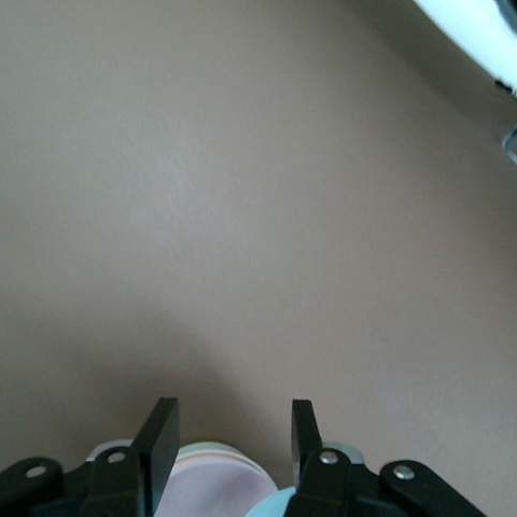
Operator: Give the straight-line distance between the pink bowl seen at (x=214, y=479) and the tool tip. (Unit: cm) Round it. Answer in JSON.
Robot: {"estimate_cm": 17}
